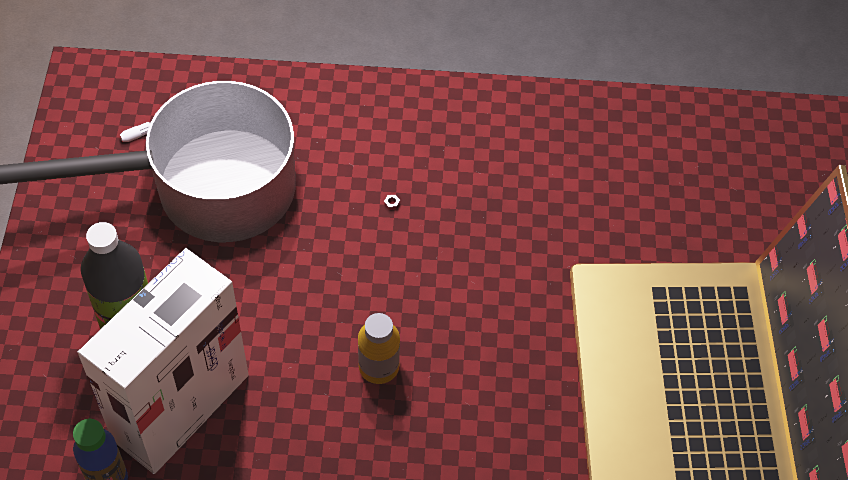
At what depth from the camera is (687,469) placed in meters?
1.52

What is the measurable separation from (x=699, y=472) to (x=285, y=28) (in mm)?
1780

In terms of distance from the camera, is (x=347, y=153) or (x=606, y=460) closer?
(x=606, y=460)

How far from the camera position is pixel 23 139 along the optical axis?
2.86 metres

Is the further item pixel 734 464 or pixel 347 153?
pixel 347 153

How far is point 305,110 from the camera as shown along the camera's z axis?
177.6cm

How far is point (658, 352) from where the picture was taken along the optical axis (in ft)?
5.22

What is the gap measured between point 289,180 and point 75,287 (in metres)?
0.28

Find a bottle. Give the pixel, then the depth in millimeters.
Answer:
[378,349], 1514 millimeters

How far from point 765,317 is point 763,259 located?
70 mm

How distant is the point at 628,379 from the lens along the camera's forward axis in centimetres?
157.2

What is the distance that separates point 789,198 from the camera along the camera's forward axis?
1723 millimetres

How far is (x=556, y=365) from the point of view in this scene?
1.59m

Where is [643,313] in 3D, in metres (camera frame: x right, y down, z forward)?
(0.252, 0.084, 1.617)

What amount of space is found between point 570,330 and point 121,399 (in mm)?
526

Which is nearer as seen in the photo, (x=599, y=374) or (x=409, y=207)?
(x=599, y=374)

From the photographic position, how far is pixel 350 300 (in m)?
1.63

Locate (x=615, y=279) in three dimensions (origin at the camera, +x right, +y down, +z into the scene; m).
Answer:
(0.223, 0.046, 1.641)
